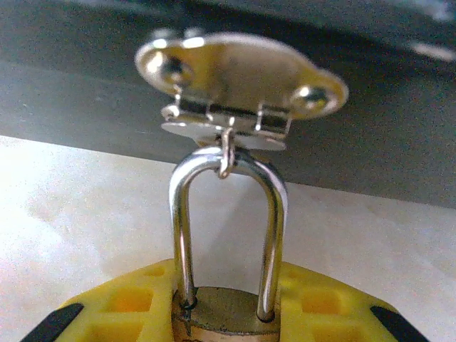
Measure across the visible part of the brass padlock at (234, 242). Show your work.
Real span ~ 2.7 cm
Edge pixels: (174, 242), (281, 242)
Span in the image = 281 - 174 = 107 px
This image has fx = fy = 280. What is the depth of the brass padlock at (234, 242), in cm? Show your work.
Depth = focal length * real span / span in the image = 280 * 2.7 / 107 = 7.1 cm
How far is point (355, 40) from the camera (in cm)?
3.5
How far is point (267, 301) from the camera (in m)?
0.072
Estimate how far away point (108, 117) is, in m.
0.068
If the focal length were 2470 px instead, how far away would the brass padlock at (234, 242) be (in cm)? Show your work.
Depth = focal length * real span / span in the image = 2470 * 2.7 / 107 = 62.3 cm
